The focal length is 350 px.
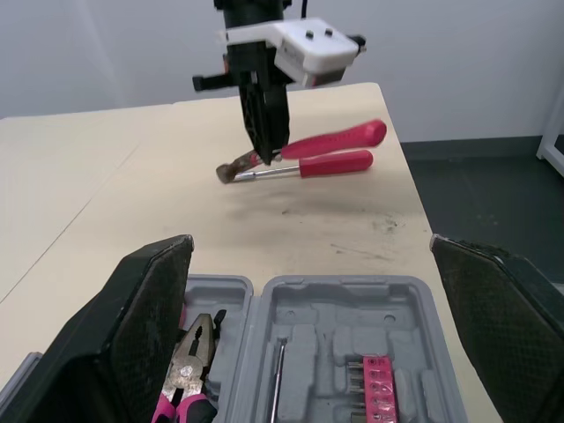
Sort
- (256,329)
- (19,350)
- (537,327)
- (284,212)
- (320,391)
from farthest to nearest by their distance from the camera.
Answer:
(284,212) → (19,350) → (256,329) → (320,391) → (537,327)

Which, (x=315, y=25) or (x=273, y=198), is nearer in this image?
(x=315, y=25)

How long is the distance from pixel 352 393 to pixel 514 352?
0.16 meters

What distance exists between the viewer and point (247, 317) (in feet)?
0.80

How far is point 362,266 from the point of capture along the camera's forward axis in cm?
29.0

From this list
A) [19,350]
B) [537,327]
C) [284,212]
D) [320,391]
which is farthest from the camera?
[284,212]

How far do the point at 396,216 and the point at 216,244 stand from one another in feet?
0.57

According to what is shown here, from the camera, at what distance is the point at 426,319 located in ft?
0.74

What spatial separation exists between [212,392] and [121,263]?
0.571ft

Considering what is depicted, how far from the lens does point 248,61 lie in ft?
0.81

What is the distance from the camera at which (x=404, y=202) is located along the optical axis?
1.153 feet

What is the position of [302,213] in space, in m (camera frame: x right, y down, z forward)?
(0.019, 0.001, 0.356)

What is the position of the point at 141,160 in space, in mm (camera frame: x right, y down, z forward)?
(-206, -75, 500)

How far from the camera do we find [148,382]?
0.224 feet

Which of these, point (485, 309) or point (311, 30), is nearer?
point (485, 309)

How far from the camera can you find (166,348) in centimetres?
7.9

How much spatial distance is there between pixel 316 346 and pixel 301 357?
0.039ft

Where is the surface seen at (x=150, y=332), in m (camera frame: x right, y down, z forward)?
(-0.027, 0.024, 0.069)

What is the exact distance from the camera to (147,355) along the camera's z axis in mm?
68

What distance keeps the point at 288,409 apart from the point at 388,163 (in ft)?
0.98

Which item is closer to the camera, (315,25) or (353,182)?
(315,25)

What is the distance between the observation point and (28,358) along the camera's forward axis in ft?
0.72

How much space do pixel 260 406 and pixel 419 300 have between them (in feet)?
0.41
